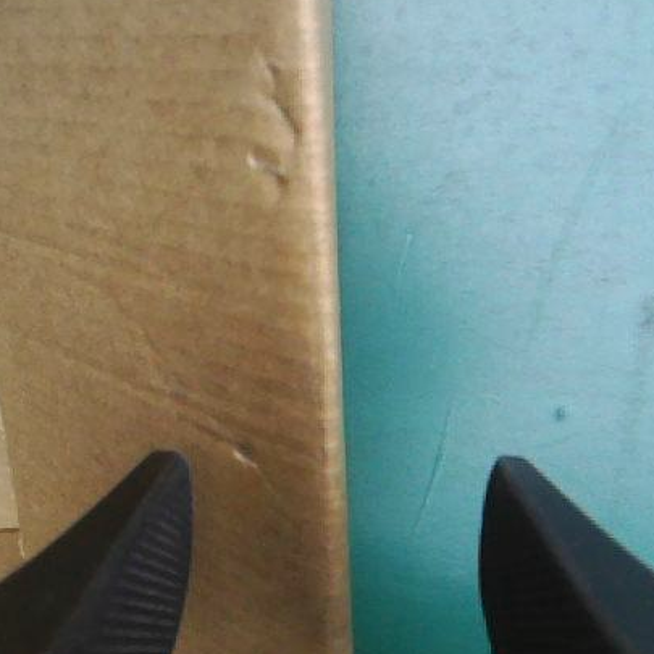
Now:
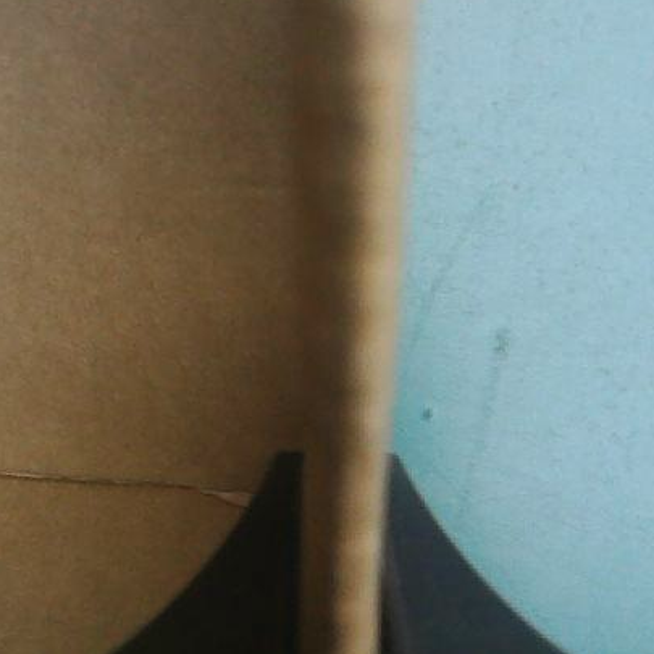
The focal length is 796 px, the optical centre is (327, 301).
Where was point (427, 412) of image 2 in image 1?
[559, 411]
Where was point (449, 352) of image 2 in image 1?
[582, 334]
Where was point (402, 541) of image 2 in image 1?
on the gripper
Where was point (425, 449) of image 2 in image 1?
[560, 457]
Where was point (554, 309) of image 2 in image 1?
out of view
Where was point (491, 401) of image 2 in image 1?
[641, 389]
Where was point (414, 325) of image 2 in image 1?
[533, 304]
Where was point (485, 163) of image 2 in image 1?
[614, 77]
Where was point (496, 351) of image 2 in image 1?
[643, 325]
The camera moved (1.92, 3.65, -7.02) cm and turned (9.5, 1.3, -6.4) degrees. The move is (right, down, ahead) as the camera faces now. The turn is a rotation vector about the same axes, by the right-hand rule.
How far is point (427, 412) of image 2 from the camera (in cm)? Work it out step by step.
In image 1: (559, 411)
Lens distortion: small
Without the rotation = (559, 411) rotated by (-9.5, -1.3, 6.4) degrees = (527, 574)
Disparity in y = 574 − 412 = 162 px
Pixels from centre = 574 − 301 = 273 px
Depth = (focal length × move down − pixels from centre × move ahead) ÷ disparity = (796 × 3.65 − 273 × (-7.02)) ÷ 162 = (2905.4 − (-1916.46)) ÷ 162 = 4821.86 ÷ 162 = 29.8 cm
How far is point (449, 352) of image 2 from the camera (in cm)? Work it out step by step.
In image 1: (582, 334)
Lens distortion: small
Without the rotation = (582, 334) rotated by (-9.5, -1.3, 6.4) degrees = (555, 495)
Disparity in y = 495 − 352 = 143 px
Pixels from centre = 495 − 301 = 194 px
Depth = (focal length × move down − pixels from centre × move ahead) ÷ disparity = (796 × 3.65 − 194 × (-7.02)) ÷ 143 = (2905.4 − (-1361.88)) ÷ 143 = 4267.28 ÷ 143 = 29.8 cm
